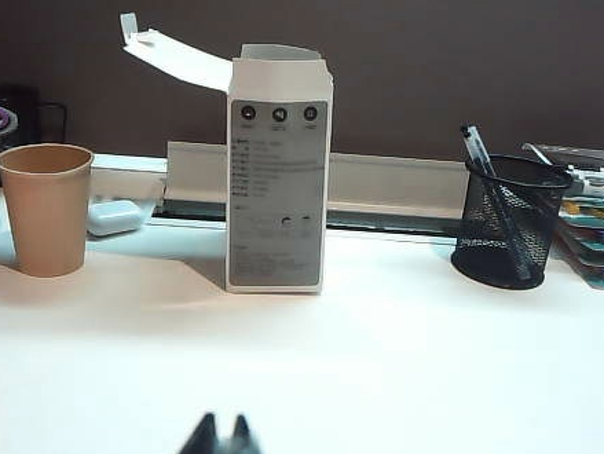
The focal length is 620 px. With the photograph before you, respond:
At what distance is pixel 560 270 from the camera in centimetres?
61.2

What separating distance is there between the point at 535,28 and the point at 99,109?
504 millimetres

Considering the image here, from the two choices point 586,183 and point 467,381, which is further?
point 586,183

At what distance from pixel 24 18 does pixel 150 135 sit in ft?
0.61

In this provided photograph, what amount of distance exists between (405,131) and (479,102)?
9.1cm

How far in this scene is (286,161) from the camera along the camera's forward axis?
0.47 meters

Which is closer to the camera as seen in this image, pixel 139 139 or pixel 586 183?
pixel 586 183

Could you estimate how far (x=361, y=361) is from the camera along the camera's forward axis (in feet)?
1.46

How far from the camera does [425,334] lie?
486 mm

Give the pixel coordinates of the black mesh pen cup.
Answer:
[511,222]

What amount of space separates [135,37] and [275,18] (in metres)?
0.24

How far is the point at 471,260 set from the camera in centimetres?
58.4

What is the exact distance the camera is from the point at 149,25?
678 mm

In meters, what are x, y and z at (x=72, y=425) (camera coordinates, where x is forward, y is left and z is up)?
(0.364, 0.132, -0.114)

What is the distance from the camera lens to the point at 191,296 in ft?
1.66

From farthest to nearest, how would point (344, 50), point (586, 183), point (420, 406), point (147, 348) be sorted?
point (344, 50), point (586, 183), point (147, 348), point (420, 406)

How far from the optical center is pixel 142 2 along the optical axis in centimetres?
66.7

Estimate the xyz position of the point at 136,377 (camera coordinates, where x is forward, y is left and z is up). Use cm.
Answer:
(40.7, 10.6, -9.7)
